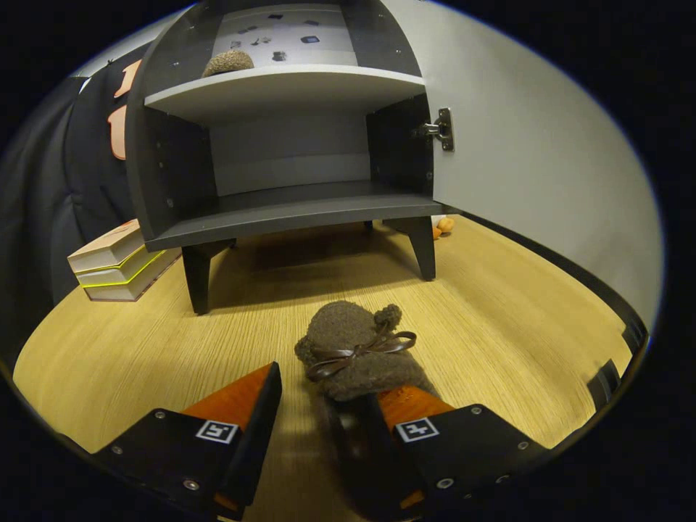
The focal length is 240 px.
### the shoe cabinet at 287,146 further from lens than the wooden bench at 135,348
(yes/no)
Yes.

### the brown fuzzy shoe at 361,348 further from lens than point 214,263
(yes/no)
No.

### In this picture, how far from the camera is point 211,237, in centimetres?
19.4 centimetres.

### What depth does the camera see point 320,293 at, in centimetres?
29.0 centimetres.

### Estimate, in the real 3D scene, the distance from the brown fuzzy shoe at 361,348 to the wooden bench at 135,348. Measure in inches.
10.6 inches.

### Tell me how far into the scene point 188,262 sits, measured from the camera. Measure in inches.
8.8 inches.

